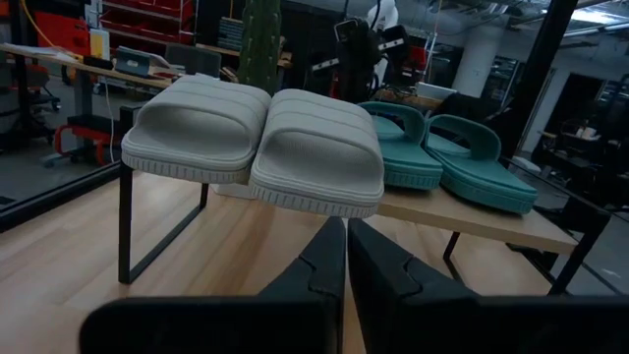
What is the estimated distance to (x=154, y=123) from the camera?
0.215 metres

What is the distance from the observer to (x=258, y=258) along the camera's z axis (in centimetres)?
40.8

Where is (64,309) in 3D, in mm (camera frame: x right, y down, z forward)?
(-225, 115, 281)

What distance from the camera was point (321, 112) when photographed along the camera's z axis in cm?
25.0

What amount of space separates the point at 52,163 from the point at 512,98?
10.371 ft

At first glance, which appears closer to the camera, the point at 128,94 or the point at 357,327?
the point at 357,327

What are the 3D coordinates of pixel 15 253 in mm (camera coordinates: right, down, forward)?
(-316, 77, 331)

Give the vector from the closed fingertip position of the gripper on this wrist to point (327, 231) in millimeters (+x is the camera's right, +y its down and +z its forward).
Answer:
(-7, -4, -16)

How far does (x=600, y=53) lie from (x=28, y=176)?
6396 millimetres

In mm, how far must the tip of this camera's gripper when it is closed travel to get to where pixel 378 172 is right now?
116

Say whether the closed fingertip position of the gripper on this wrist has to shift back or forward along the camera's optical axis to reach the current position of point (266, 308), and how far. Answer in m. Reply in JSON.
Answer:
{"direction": "back", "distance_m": 0.075}

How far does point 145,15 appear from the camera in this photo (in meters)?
4.837

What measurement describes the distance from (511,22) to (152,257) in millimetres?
5408

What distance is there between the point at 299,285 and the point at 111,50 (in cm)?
312.6

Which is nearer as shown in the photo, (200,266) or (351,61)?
(200,266)

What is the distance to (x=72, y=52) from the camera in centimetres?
247.1

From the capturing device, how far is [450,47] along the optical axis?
448.6 cm

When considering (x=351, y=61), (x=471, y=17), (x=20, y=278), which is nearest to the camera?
(x=20, y=278)

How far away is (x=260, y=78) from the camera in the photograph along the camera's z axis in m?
0.537

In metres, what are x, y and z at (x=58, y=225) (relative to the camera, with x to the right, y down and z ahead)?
(-0.317, 0.056, 0.387)

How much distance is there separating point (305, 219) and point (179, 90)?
1.087 ft

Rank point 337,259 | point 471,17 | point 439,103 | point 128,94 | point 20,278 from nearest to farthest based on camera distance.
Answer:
point 337,259 → point 20,278 → point 439,103 → point 128,94 → point 471,17

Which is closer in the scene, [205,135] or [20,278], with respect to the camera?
[205,135]

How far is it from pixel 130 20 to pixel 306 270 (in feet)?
19.998

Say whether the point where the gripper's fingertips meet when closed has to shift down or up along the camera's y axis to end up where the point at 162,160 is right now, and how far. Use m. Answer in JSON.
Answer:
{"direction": "up", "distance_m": 0.031}

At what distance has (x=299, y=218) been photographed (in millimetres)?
535

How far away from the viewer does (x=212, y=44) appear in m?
5.231
